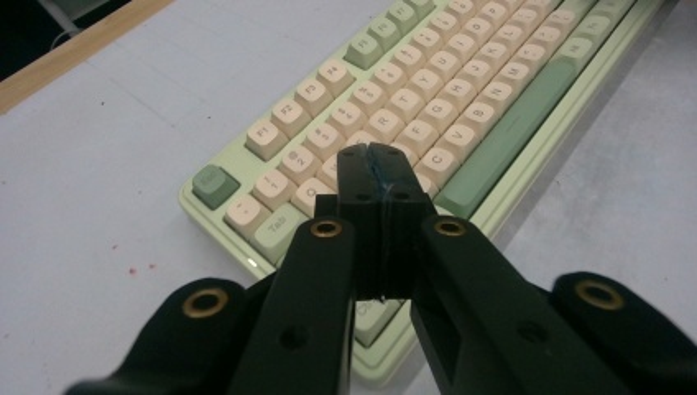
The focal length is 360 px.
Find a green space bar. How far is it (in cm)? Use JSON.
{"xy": [462, 193], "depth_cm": 16.7}
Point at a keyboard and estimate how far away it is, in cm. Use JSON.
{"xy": [461, 83], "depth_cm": 20.1}
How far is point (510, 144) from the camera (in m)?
0.177
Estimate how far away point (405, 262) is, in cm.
8.9
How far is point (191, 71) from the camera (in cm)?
29.6
